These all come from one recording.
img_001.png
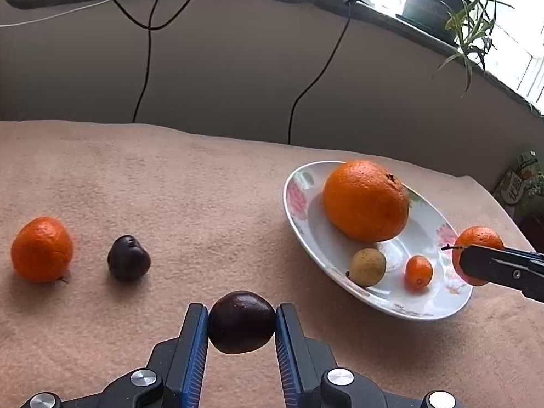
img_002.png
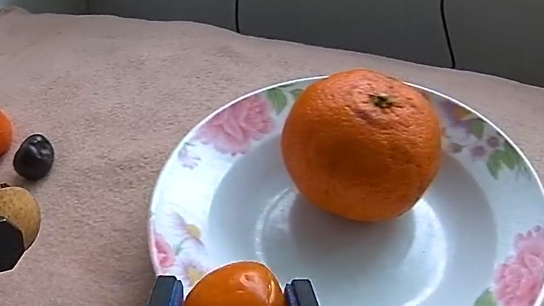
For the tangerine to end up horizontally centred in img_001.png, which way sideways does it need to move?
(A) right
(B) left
A
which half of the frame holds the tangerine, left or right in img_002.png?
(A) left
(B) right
B
